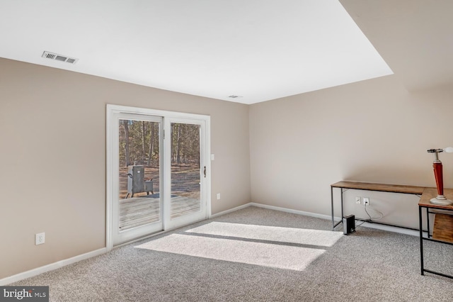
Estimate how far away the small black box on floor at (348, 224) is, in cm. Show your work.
Endpoints: (348, 215), (350, 234)
Actual size: about 28.3 cm
Apparent size = sqrt((350 - 348)^2 + (234 - 215)^2) = 19 px
Focal length: about 230 px
Distance = focal length * actual size / apparent size = 230 * 28.3 / 19 = 342.6 cm
